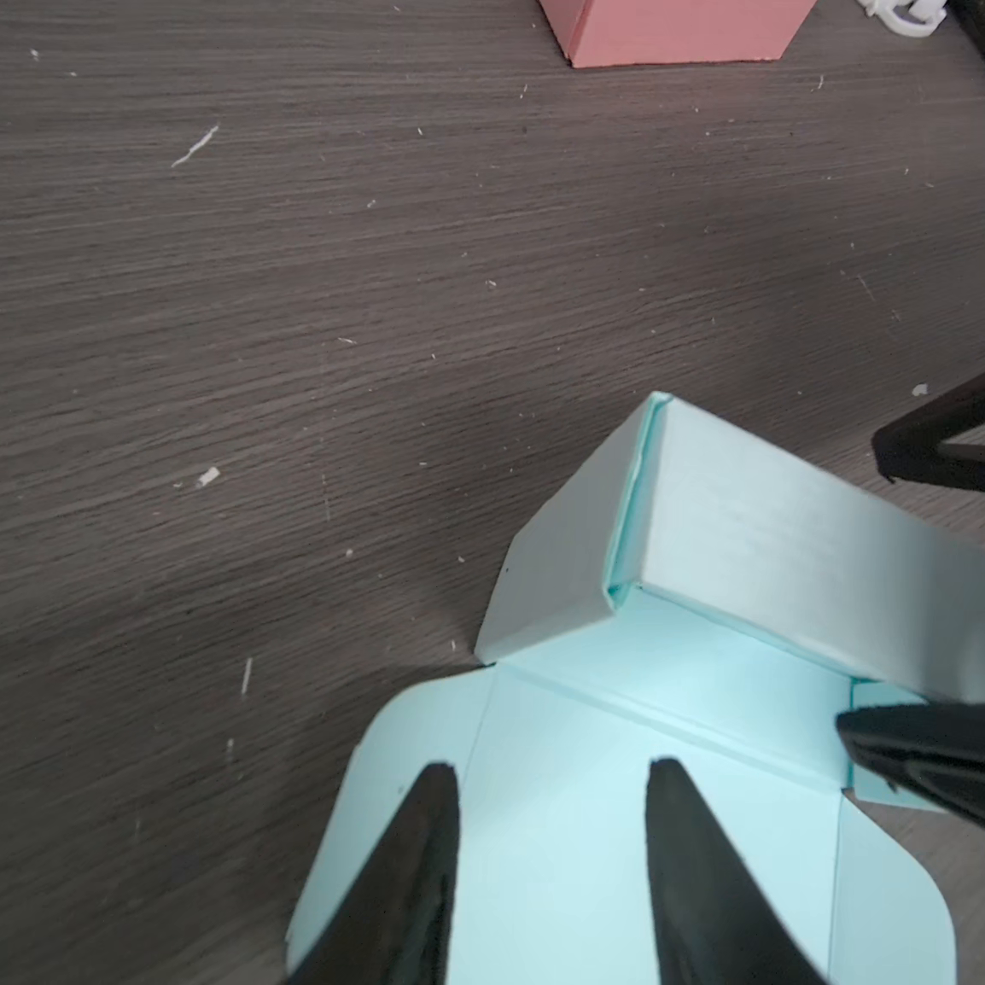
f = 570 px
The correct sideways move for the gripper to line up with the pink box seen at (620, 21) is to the right.
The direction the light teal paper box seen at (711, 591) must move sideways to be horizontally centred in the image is left.
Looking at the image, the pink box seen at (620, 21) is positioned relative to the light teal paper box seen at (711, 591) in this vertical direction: up.
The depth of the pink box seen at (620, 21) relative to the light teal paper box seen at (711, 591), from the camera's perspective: farther.
